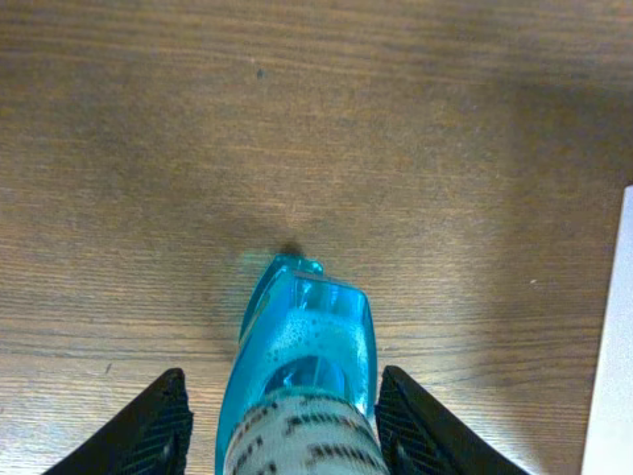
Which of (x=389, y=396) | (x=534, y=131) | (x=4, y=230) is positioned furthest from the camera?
(x=534, y=131)

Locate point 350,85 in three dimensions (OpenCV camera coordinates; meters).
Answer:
(0.018, -0.084, 0.238)

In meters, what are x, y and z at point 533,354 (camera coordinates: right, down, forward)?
(0.122, 0.066, 0.248)

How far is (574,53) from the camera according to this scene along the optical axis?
9.86 inches

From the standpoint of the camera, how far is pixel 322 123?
0.237m

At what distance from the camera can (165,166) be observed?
9.02 inches

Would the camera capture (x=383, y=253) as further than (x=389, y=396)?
Yes

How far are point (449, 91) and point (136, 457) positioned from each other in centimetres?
23.6

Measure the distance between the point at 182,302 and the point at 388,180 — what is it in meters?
0.132

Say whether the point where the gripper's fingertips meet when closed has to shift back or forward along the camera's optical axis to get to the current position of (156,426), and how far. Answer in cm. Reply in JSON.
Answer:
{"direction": "back", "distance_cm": 2.4}

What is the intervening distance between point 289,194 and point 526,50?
0.514 ft

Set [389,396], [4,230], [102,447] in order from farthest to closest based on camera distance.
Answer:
[4,230] → [389,396] → [102,447]

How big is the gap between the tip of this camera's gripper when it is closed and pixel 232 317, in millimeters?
143

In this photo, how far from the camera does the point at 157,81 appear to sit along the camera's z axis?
0.229 metres

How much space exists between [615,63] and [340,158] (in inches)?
6.54

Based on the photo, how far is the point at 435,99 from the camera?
0.243 metres

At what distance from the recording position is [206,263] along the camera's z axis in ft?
0.758

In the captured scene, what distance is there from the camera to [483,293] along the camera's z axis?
0.245 m

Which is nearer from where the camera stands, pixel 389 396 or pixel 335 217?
pixel 389 396

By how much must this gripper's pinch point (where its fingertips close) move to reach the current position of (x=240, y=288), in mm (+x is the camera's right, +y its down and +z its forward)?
(-34, -6, 138)

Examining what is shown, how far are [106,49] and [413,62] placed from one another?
0.170 meters

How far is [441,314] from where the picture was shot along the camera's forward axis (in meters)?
0.243

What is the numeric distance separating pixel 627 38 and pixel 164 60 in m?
0.261

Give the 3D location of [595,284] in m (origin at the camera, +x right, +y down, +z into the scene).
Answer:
(0.157, 0.027, 0.252)

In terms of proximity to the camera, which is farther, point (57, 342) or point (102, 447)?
point (57, 342)

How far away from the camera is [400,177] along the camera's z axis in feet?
0.790

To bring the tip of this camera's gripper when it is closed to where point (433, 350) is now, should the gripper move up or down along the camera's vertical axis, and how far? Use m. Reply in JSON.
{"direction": "down", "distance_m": 0.029}
